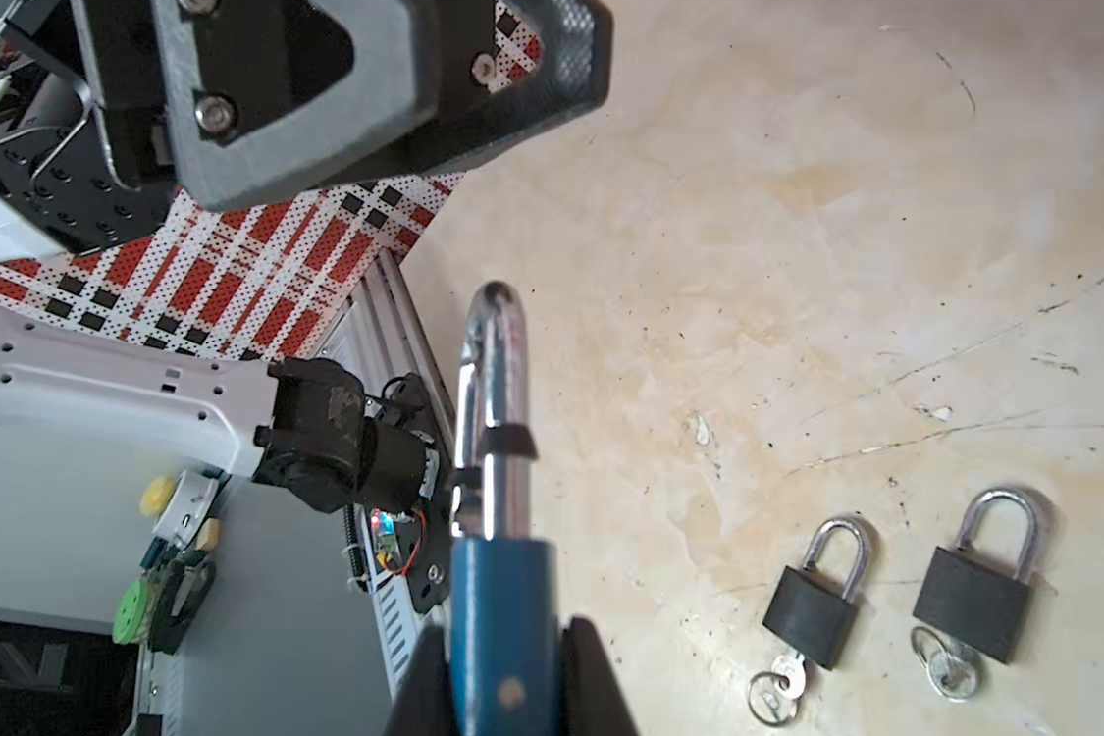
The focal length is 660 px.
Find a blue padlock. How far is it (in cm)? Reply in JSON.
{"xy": [501, 604], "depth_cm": 7.5}
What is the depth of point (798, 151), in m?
0.40
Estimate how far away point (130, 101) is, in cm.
14.2
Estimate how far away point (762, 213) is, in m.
0.40
